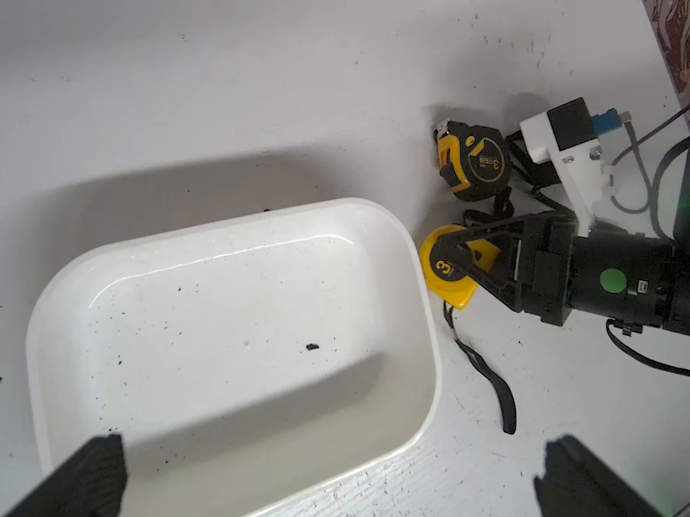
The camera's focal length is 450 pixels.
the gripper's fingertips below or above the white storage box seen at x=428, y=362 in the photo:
below
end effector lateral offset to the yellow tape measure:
4in right
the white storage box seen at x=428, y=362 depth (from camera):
13in
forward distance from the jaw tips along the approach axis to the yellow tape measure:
10in
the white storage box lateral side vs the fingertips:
right
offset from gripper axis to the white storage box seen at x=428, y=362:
3in right; 6in down
